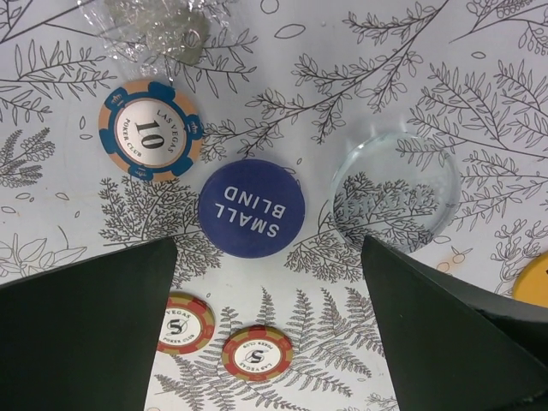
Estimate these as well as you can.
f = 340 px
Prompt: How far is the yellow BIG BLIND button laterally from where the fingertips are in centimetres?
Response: 14.2 right

